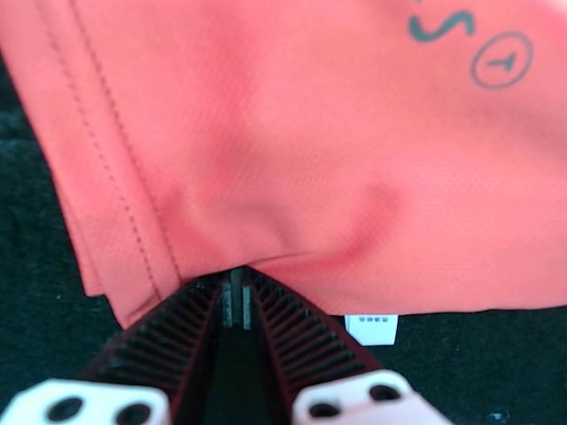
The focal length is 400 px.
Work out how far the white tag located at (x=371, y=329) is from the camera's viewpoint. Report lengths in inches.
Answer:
roughly 5.0 in
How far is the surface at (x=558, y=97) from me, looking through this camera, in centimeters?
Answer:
roughly 10.3 cm
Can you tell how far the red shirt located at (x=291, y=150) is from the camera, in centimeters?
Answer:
roughly 10.5 cm
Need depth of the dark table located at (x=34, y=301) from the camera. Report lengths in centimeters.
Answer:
roughly 12.1 cm
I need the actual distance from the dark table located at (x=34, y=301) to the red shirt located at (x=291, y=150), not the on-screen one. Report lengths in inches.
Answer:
roughly 3.5 in
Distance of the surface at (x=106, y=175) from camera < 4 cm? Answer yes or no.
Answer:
no
